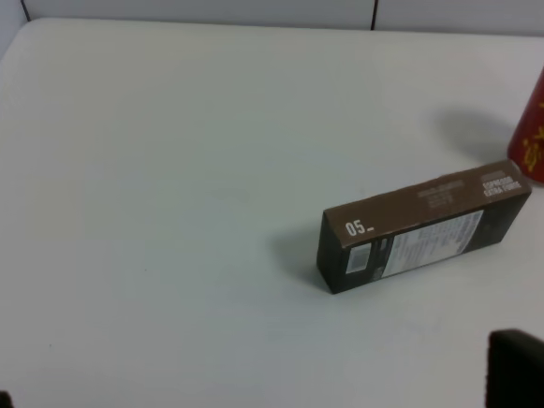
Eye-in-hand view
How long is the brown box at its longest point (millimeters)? close to 159 millimetres
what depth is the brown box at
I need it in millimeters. Approximately 387 millimetres.
